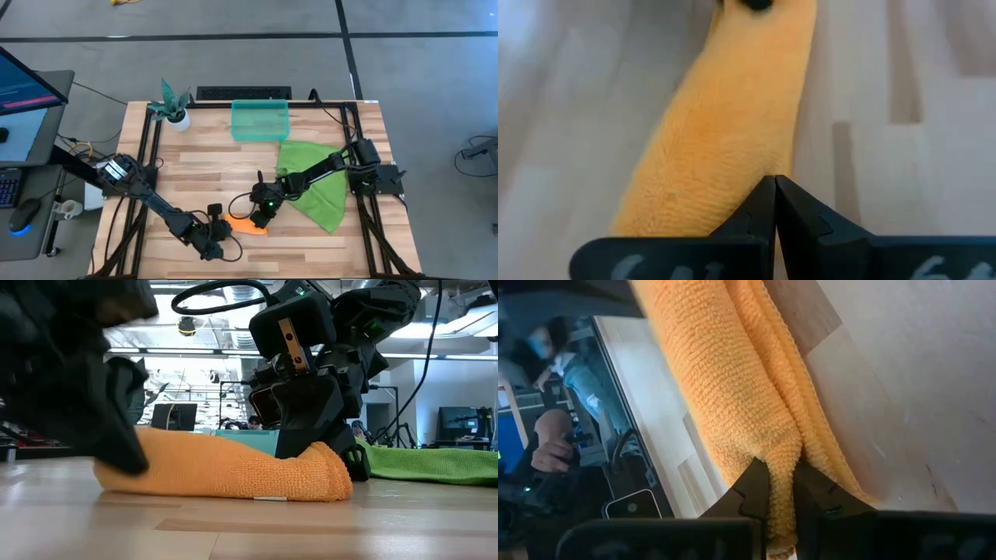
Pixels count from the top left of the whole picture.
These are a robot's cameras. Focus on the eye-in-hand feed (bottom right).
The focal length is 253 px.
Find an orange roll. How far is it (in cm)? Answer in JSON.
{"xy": [782, 484], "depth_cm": 8.9}
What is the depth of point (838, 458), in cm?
9.7
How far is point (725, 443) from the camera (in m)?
0.102
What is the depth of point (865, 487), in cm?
9.6
